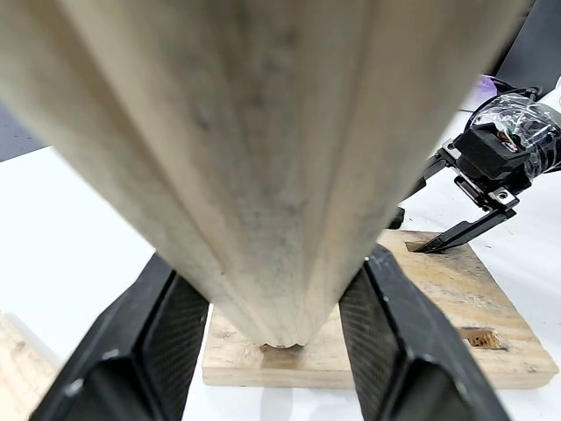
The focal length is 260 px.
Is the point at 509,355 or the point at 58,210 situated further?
the point at 58,210

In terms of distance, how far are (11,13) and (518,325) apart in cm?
25.6

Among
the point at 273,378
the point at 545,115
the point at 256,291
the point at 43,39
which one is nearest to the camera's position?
the point at 43,39

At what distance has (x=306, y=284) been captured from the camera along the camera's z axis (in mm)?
66

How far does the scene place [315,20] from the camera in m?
0.030

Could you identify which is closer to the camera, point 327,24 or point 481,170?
point 327,24

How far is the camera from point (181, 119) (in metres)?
0.035

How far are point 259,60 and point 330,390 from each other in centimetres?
19.1

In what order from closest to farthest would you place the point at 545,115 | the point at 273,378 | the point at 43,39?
the point at 43,39
the point at 273,378
the point at 545,115

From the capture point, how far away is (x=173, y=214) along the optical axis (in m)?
0.048

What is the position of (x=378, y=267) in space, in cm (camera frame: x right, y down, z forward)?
(2.4, 1.1, 6.5)

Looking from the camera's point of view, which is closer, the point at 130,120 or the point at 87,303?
the point at 130,120

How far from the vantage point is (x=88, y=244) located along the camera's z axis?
0.229 m

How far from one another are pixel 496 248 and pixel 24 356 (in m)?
0.418

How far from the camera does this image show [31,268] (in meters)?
0.204

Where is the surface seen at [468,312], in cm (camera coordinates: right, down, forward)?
(13.4, 6.3, 19.0)

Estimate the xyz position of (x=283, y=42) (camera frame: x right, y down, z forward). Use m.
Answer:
(0.000, -0.019, 0.028)

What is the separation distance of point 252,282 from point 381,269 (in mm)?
32

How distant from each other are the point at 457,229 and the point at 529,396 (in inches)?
5.17

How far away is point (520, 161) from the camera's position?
0.193 m

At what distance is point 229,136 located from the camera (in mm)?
36

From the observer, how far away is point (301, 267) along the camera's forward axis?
60 millimetres

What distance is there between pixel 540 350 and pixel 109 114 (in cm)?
24.7
